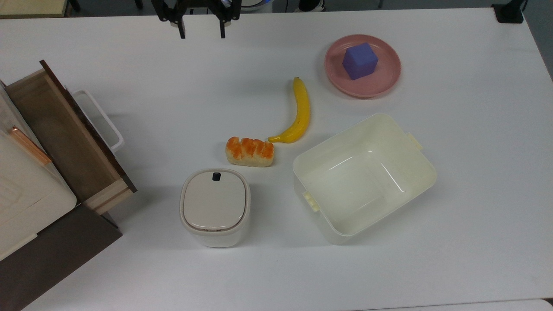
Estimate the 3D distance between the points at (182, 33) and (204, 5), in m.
0.08
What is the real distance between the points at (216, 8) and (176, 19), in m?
0.07
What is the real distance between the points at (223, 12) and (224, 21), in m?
0.02
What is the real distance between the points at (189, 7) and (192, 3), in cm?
0.9
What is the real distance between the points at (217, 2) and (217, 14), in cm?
2.1
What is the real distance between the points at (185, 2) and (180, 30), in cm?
7.1
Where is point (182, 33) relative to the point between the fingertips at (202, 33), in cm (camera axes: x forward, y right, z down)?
-1.6, -3.0, 0.4
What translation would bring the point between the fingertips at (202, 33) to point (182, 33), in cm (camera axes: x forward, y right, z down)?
-1.6, -3.0, 0.5
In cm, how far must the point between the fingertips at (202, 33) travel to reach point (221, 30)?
4.1
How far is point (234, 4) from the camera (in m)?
0.60
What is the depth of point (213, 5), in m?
0.60
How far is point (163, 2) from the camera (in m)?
0.61
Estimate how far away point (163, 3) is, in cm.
61.5
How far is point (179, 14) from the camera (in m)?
0.61
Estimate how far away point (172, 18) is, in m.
0.62
